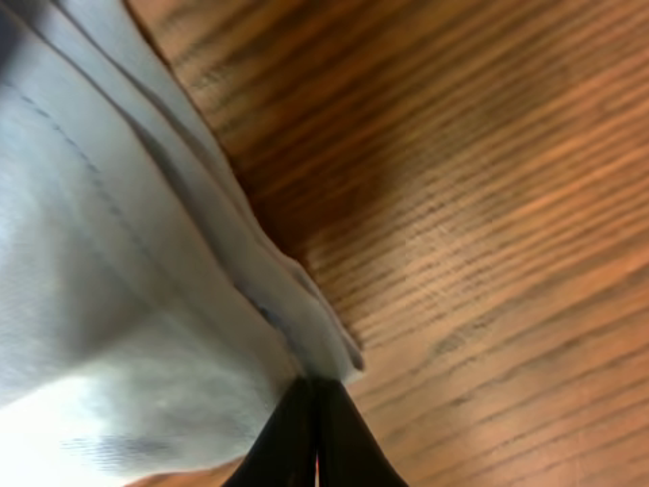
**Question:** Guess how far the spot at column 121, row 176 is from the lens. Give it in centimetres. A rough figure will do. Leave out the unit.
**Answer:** 8

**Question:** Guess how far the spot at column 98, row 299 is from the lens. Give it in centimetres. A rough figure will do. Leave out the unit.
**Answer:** 9

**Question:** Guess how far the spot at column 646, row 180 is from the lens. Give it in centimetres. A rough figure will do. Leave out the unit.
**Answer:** 8

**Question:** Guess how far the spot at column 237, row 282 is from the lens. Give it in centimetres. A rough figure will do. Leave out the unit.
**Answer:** 9

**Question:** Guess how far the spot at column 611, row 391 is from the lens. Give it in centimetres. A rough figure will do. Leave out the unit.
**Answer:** 11

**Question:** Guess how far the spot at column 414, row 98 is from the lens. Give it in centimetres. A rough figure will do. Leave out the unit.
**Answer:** 7

